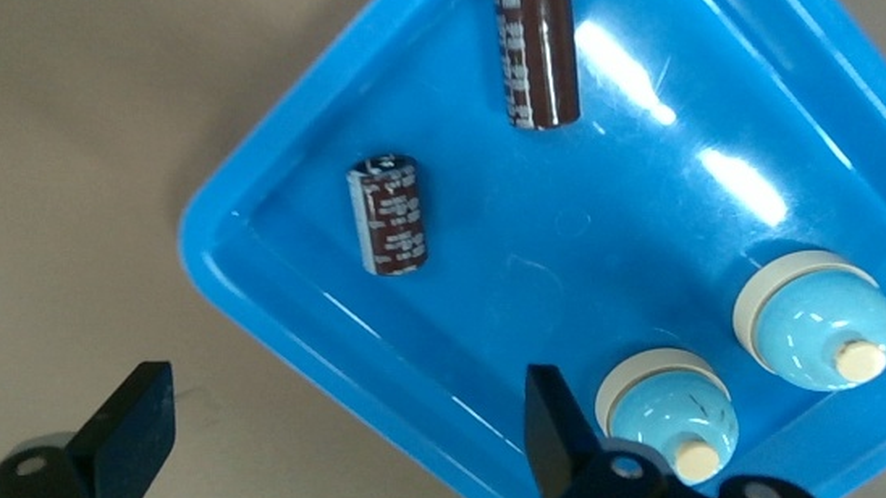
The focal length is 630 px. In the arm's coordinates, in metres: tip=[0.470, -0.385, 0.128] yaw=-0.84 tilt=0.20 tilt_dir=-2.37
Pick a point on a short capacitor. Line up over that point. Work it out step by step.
Short capacitor: pixel (388, 215)
Going straight down, the gripper lands at: (361, 238)
Error right in the picture: about 0.012 m
Error up in the picture: about 0.011 m
Picture right, in the arm's axes = (cos(yaw), sin(yaw)) = (cos(-0.84), sin(-0.84)) = (0.667, -0.745)
Picture up, in the arm's axes = (-sin(yaw), cos(yaw)) = (0.745, 0.667)
Move = error right * picture right + error up * picture up = 0.012 * (0.667, -0.745) + 0.011 * (0.745, 0.667) = (0.016, -0.002) m
New position = tip + move = (0.470, -0.385) + (0.016, -0.002) = (0.486, -0.387) m
Length of the move = sqrt(0.016^2 + (-0.002)^2) = 0.016 m
Lined up to begin with (within 0.02 m)? 0.016 < 0.02, so yes
